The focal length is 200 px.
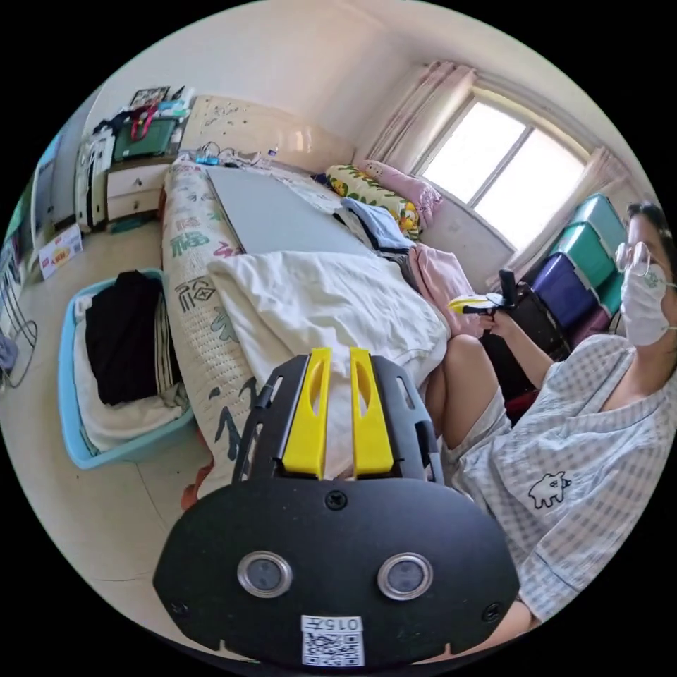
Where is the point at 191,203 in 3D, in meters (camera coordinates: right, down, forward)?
(-0.526, -0.497, 0.459)

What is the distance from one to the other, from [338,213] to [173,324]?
906mm

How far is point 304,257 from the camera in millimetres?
393

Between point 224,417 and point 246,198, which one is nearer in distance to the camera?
point 224,417

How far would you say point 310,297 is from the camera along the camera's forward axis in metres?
0.342

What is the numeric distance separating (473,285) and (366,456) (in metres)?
2.062

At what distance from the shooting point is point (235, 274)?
0.288m

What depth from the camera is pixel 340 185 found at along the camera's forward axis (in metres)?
1.476

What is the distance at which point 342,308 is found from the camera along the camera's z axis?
1.103 ft

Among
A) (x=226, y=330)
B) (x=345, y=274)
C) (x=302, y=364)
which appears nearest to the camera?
(x=302, y=364)

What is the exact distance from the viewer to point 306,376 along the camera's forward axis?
3.87 inches

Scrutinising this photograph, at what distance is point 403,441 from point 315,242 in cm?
59.2

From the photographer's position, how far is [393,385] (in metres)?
0.091

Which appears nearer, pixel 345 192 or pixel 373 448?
pixel 373 448

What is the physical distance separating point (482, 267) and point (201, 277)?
82.06 inches

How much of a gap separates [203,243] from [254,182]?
82.2 cm

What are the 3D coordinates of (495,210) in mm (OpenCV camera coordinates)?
(1563, -1371, 1346)

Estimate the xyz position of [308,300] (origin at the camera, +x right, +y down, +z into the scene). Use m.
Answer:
(-0.058, -0.078, 0.337)

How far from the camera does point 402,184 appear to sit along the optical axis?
1318 millimetres

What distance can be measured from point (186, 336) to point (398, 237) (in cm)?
92.2

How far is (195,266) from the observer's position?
30.4cm

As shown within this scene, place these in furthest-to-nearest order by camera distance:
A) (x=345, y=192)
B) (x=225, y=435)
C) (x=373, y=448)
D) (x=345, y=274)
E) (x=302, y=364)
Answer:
1. (x=345, y=192)
2. (x=345, y=274)
3. (x=225, y=435)
4. (x=302, y=364)
5. (x=373, y=448)

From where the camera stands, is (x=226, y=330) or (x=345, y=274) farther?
(x=345, y=274)
